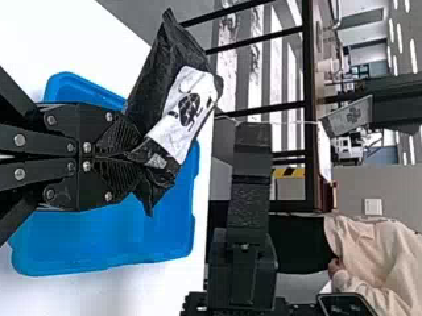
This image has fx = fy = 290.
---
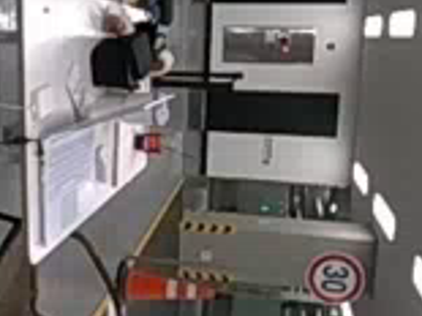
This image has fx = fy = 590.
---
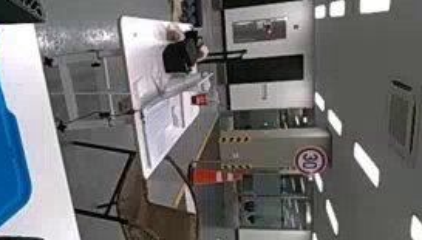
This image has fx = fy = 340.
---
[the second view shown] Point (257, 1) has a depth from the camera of 357.0 in.
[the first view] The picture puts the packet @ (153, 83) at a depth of 8.5 in.
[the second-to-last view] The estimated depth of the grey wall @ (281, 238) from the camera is 327.2 in.
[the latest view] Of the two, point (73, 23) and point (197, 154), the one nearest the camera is point (73, 23).
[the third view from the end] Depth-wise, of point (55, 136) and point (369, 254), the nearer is point (55, 136).
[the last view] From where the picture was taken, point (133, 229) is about 73.5 in away.
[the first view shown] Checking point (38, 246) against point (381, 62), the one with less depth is point (38, 246).
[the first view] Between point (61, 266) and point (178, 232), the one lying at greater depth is point (178, 232).
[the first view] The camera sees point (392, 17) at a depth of 286.8 in.
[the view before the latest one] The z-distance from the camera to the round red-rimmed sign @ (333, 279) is 198.4 in.
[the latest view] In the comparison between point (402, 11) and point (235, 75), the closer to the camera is point (402, 11).
